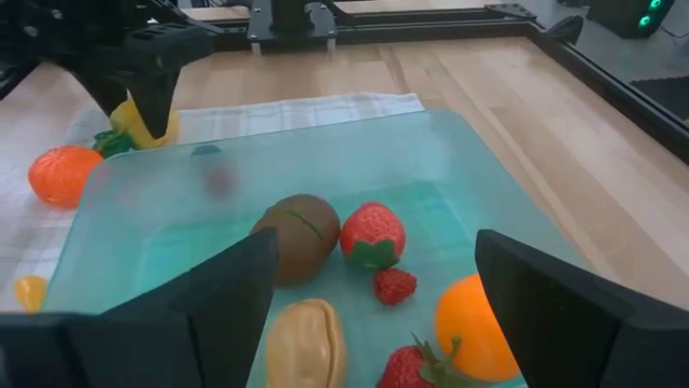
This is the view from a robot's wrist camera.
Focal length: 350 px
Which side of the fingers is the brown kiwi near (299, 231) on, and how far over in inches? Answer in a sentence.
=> The left/right gap between the gripper fingers and the brown kiwi near (299, 231) measures 1.5in to the left.
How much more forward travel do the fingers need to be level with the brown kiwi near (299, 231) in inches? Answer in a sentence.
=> Depth-wise, along the approach, the brown kiwi near (299, 231) lies in front of the fingers by 3.8in.
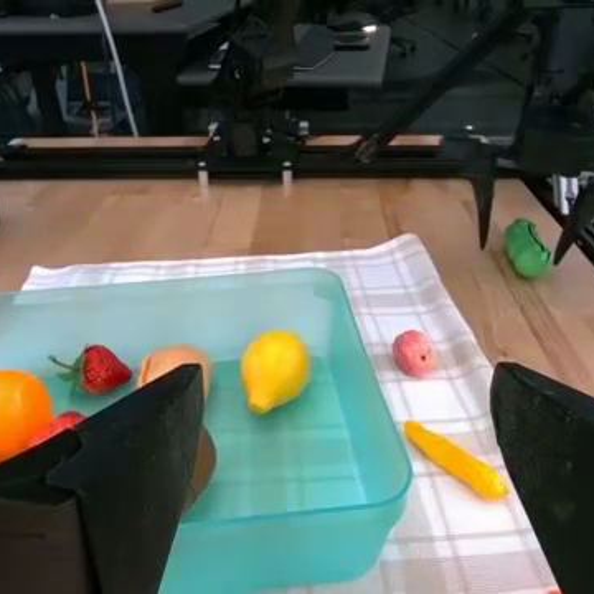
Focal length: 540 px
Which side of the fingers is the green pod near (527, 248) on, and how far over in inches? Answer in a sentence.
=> The left/right gap between the gripper fingers and the green pod near (527, 248) measures 7.8in to the right.
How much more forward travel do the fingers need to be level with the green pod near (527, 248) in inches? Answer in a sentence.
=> Depth-wise, along the approach, the green pod near (527, 248) lies in front of the fingers by 14.6in.
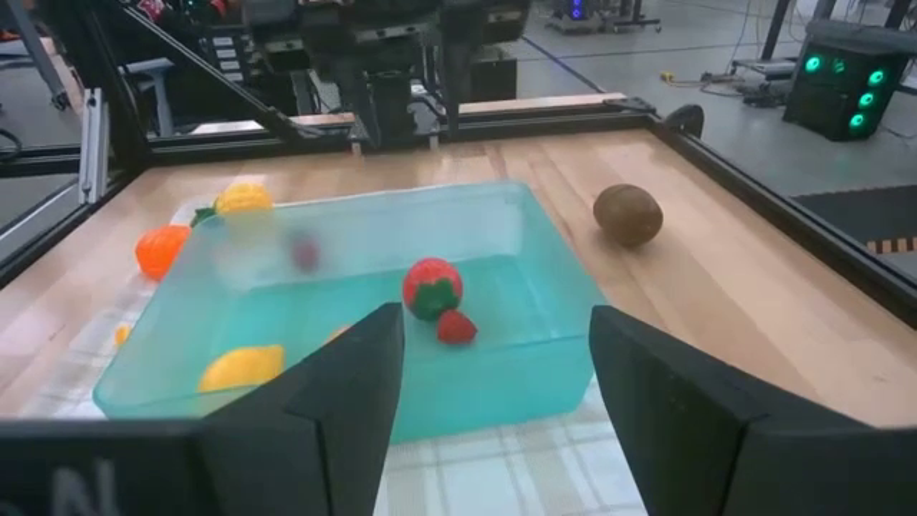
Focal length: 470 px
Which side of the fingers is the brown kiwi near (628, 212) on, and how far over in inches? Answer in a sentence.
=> The left/right gap between the gripper fingers and the brown kiwi near (628, 212) measures 5.4in to the right.
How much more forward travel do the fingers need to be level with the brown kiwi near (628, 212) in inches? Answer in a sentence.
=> Depth-wise, along the approach, the brown kiwi near (628, 212) lies in front of the fingers by 11.5in.
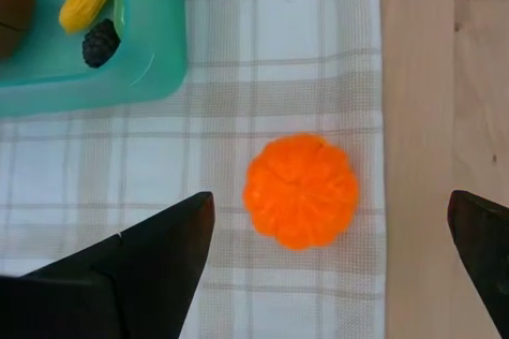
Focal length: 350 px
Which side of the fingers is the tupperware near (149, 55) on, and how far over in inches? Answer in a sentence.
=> The left/right gap between the gripper fingers and the tupperware near (149, 55) measures 2.7in to the left.
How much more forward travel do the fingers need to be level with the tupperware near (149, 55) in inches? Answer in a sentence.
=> Depth-wise, along the approach, the tupperware near (149, 55) lies in front of the fingers by 2.0in.
